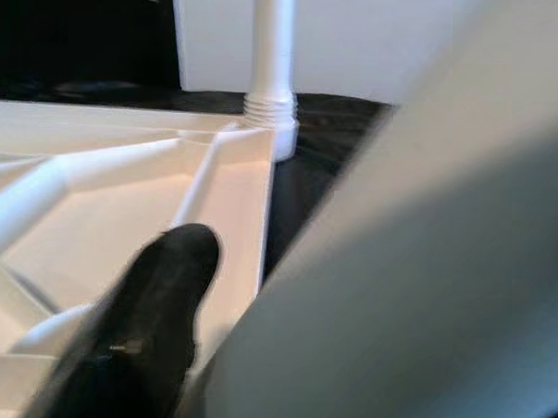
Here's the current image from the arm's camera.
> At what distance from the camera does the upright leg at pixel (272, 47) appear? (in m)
0.309 m
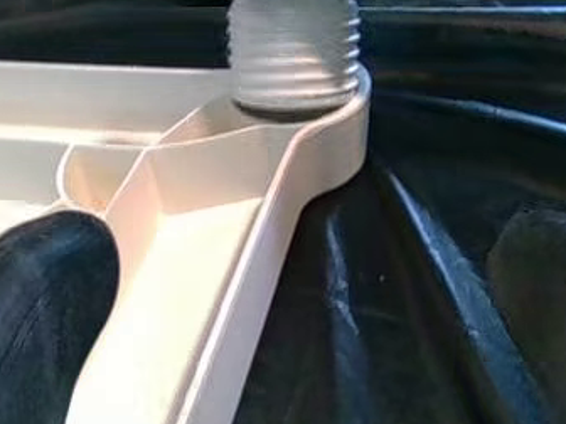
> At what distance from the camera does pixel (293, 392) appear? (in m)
0.212 m
